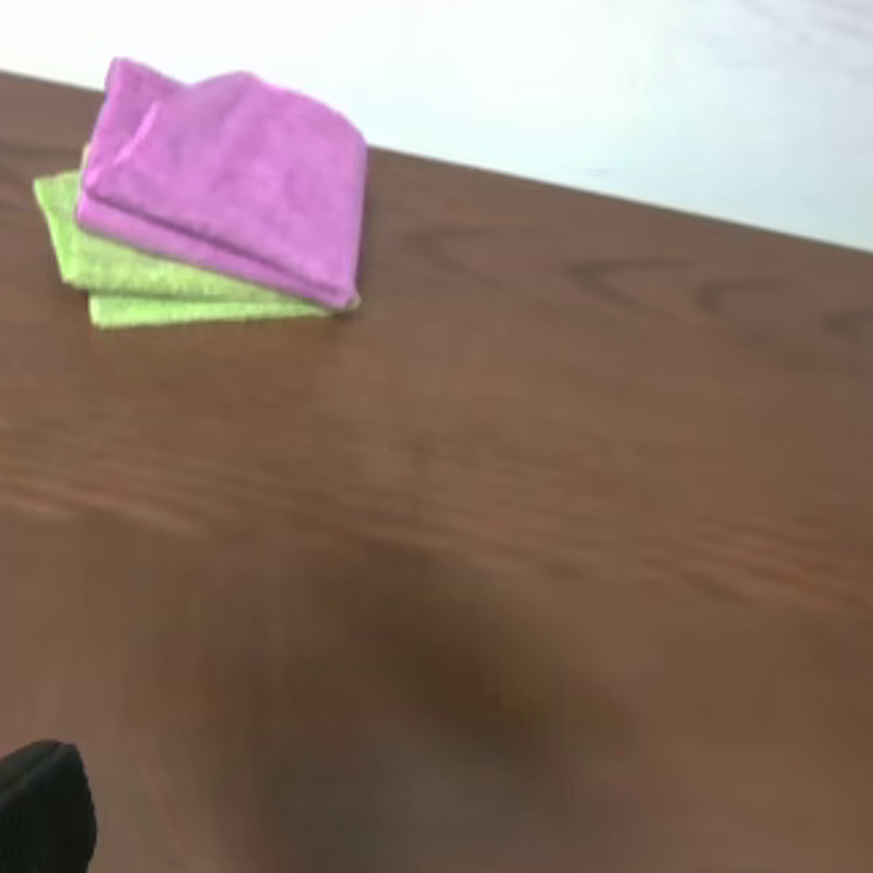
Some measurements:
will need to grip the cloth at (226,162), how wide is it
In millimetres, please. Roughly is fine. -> approx. 142 millimetres
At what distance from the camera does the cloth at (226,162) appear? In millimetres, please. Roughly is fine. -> approx. 471 millimetres
